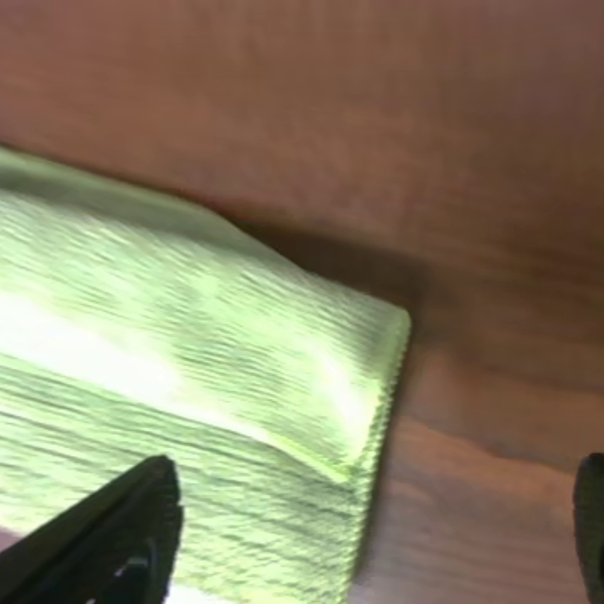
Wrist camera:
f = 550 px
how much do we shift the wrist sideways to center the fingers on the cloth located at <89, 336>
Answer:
8.4 cm left, approximately.
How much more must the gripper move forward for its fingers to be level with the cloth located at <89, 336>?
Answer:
Roughly 7.0 cm.
